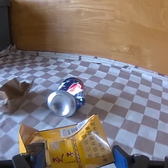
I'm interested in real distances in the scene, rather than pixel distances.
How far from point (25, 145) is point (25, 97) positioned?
27.9 cm

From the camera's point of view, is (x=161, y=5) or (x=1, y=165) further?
(x=161, y=5)

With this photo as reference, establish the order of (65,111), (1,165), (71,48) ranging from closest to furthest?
(1,165), (65,111), (71,48)

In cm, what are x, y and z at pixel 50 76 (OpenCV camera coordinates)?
(-11.5, -3.0, 52.7)

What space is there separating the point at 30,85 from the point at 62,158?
30.9 cm

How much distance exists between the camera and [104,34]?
1.819 ft

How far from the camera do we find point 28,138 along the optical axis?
12.7cm

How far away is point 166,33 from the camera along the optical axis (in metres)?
0.434

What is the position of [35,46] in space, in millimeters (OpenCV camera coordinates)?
(-251, -203, 753)

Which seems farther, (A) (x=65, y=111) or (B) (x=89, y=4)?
(B) (x=89, y=4)

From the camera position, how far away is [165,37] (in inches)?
17.39

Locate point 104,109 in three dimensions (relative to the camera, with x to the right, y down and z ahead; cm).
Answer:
(4.9, 6.0, 36.2)

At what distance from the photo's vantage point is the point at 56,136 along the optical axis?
0.431 ft

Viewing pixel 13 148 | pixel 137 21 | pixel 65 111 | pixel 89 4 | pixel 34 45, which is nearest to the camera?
pixel 13 148

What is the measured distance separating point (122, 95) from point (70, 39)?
35.2 cm

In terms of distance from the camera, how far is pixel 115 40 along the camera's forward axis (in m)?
0.540

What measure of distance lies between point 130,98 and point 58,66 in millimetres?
320

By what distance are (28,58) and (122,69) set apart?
44.9 centimetres

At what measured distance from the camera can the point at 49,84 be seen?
47.3cm

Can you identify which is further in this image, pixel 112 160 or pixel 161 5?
pixel 161 5

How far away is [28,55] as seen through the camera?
0.769m

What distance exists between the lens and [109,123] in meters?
0.314

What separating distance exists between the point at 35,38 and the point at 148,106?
619mm
